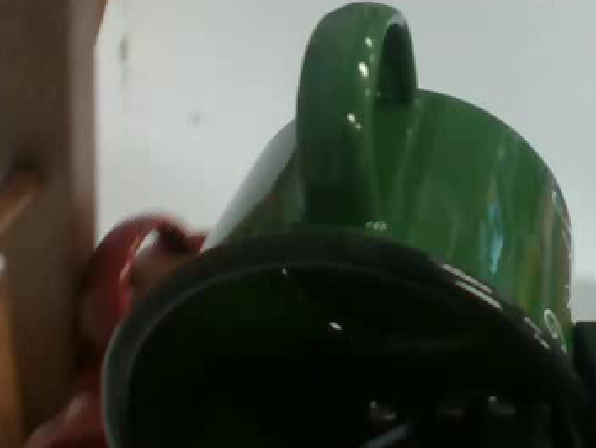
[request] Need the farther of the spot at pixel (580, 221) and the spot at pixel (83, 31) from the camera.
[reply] That would be the spot at pixel (580, 221).
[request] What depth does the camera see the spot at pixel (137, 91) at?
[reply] Approximately 22.5 in.
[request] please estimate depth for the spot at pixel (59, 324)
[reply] The camera is 13.6 in from the spot at pixel (59, 324).
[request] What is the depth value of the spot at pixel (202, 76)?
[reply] Approximately 23.1 in.
